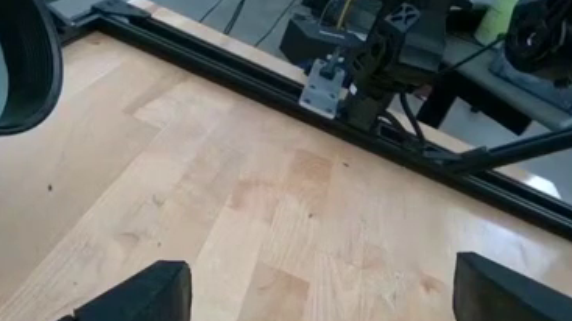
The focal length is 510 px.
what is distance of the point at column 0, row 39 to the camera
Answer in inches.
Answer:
12 in.
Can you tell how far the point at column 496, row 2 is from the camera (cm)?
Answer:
111 cm.
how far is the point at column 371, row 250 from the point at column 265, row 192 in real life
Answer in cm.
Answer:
12 cm.
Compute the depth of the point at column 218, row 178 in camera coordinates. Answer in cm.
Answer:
49 cm.
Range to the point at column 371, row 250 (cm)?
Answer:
49 cm.
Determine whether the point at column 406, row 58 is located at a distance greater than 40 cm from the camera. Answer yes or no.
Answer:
Yes.
